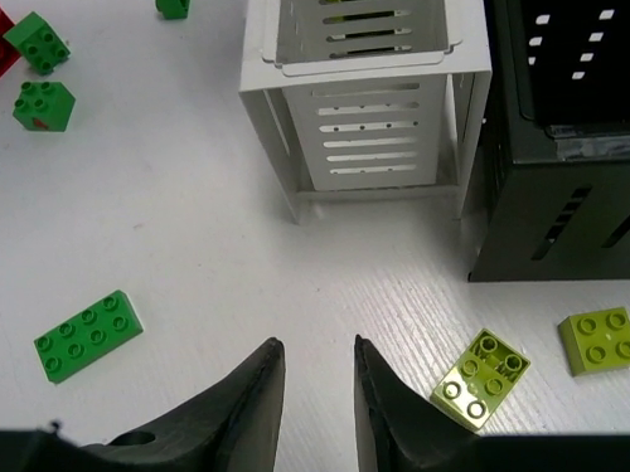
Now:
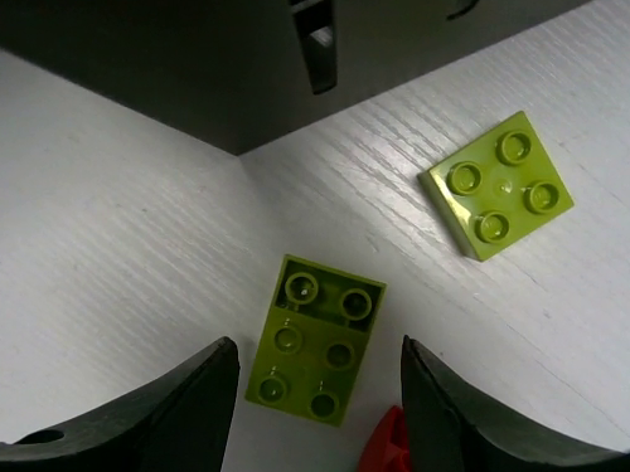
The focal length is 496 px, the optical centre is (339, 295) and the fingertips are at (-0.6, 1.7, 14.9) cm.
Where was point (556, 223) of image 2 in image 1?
out of view
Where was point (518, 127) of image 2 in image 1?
[620, 312]
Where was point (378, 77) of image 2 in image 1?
[557, 268]
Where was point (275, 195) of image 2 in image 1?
[480, 308]
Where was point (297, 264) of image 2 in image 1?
[488, 334]
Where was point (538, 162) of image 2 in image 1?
[627, 331]
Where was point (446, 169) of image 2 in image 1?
[578, 318]
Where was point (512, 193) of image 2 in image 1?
[611, 340]
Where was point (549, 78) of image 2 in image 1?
out of view
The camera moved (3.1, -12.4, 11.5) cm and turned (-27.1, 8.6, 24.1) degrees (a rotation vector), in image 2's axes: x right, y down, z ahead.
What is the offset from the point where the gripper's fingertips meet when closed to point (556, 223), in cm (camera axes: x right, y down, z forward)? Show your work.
In image 1: out of view, so can't triangulate
Depth ≈ 16.1 cm
Right of the camera = (x - centre x) · depth / focal length = (556 - 339) · 16.1 / 496 = 7.0 cm
Down from the camera = (y - centre y) · depth / focal length = (223 - 295) · 16.1 / 496 = -2.3 cm
From the fingertips = (right, down, depth) - fingertips = (7.0, -2.3, 16.1) - (-0.6, 1.7, 14.9) = (7.6, -4.0, 1.2) cm
Between the fingers? no
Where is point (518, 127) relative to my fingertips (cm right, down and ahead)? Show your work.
In image 1: (620, 312)
Lens distortion: small
With the camera's turn undone = (620, 312) rotated by (27.1, -8.6, -24.1) degrees = (494, -40)
Shift in y = -40 - 127 = -167 px
Pixels from centre = -40 - 295 = -335 px
Depth = (focal length · move down - pixels from centre · move ahead) / shift = (496 · (-12.4) - (-335) · 11.5) / (-167) = (-6150.4 - (-3852.5)) / (-167) = -2297.9 / (-167) = 13.8 cm
Right of the camera = (x - centre x) · depth / focal length = (518 - 339) · 13.8 / 496 = 5.0 cm
Down from the camera = (y - centre y) · depth / focal length = (127 - 295) · 13.8 / 496 = -4.7 cm
From the fingertips = (right, down, depth) - fingertips = (5.0, -4.7, 13.8) - (-0.6, 1.7, 14.9) = (5.6, -6.4, -1.1) cm
Between the fingers? no
